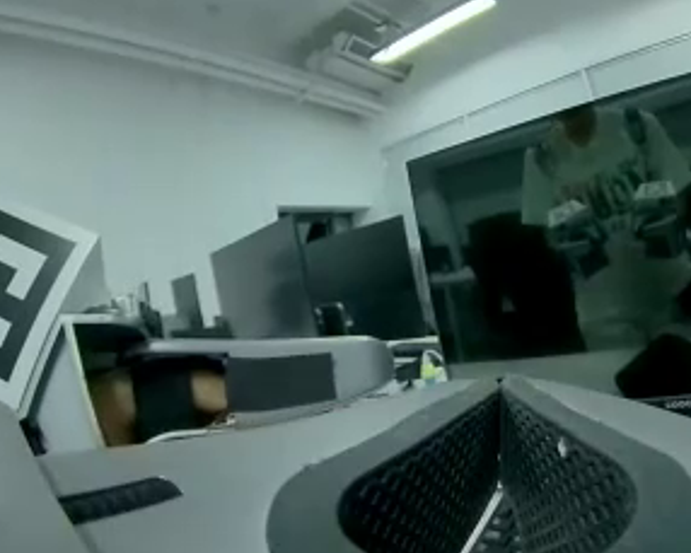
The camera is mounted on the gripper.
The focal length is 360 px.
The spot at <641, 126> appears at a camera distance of 0.257 meters.
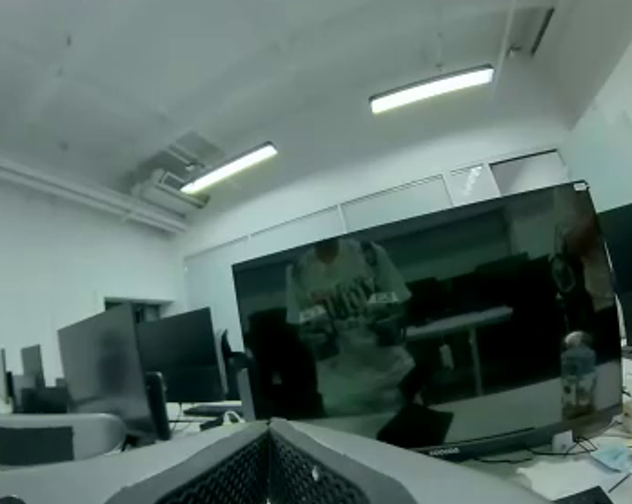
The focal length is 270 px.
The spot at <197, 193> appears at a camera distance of 3.642 meters.
